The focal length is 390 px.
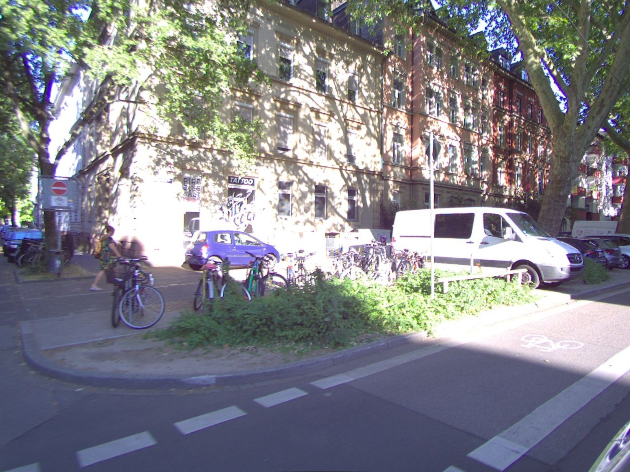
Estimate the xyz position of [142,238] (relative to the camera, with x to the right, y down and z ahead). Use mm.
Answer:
(-6812, 75, 15600)

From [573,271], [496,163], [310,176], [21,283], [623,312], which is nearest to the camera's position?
[623,312]

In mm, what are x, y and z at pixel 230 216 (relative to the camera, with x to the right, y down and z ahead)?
(-3946, -883, 18362)

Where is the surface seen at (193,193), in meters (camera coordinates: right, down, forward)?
(-5.32, -1.80, 17.25)

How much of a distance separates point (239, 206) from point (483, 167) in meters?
23.4

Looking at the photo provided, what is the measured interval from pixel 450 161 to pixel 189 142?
19.3 metres

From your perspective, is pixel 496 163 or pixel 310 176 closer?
pixel 310 176

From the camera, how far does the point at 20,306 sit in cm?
790

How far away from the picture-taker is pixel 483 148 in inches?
1271

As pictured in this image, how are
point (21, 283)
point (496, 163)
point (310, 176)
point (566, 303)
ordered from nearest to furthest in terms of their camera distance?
1. point (566, 303)
2. point (21, 283)
3. point (310, 176)
4. point (496, 163)

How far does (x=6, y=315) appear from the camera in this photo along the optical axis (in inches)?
281

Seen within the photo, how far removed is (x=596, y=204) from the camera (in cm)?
5103

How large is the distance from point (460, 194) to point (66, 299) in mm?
26470

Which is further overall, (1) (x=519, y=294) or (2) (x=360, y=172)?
(2) (x=360, y=172)

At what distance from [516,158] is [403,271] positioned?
104 ft

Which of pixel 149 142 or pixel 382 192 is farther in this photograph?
pixel 382 192

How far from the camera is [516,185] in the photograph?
35.4 m

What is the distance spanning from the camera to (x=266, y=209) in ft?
63.5

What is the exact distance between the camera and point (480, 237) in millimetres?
11486

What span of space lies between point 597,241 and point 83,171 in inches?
1128

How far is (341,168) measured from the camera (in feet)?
73.6

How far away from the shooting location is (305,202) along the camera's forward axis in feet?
68.3

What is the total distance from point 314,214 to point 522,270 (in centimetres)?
1305
